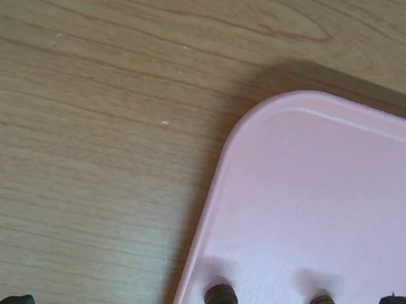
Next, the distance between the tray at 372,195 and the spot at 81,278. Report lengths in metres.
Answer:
0.144 metres.
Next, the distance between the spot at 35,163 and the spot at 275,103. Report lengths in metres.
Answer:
0.100 metres.
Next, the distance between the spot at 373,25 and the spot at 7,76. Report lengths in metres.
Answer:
0.150 metres.
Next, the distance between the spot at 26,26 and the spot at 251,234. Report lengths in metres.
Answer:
0.128 metres.
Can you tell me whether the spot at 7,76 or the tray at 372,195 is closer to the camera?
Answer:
The spot at 7,76.
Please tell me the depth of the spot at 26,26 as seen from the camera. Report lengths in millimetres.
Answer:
150 millimetres.
